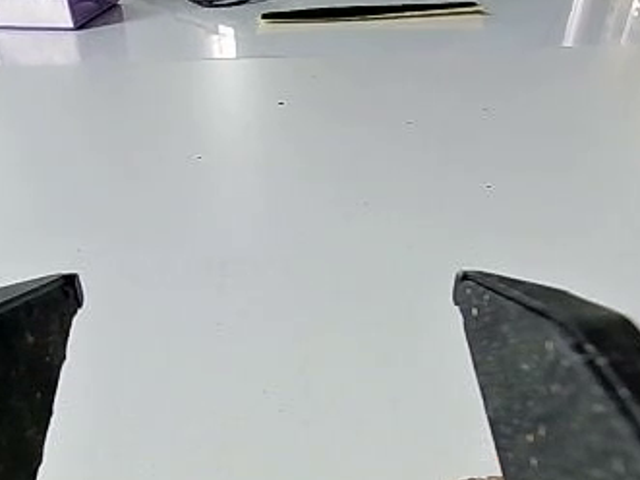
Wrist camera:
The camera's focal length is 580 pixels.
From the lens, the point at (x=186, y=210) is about 33.0cm away.
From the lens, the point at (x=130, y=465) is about 18.8cm away.
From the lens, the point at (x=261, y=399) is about 21.5cm away.
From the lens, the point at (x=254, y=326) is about 24.9cm away.
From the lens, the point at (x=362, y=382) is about 22.6cm away.
